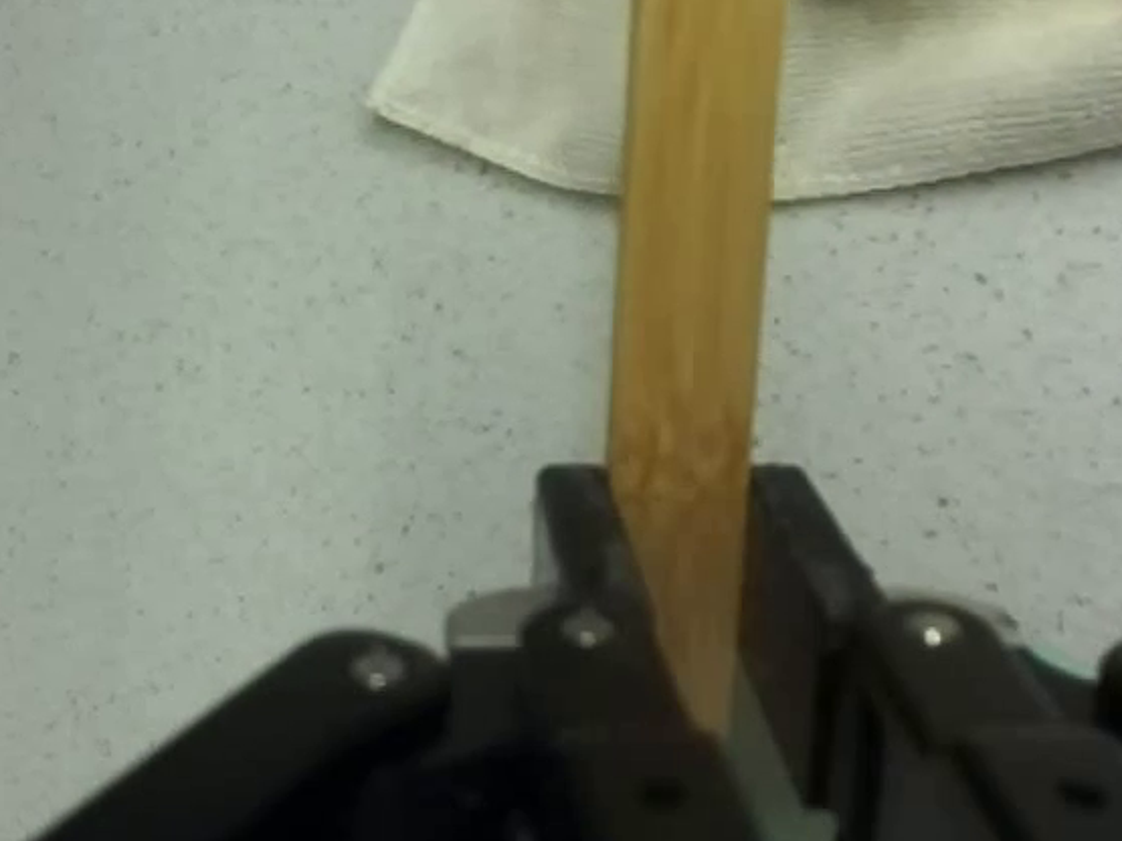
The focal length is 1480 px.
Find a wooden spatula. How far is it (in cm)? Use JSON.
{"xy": [704, 49], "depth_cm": 15.4}
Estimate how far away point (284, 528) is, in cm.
37.0
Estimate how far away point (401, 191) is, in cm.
35.7
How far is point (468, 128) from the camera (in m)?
0.34
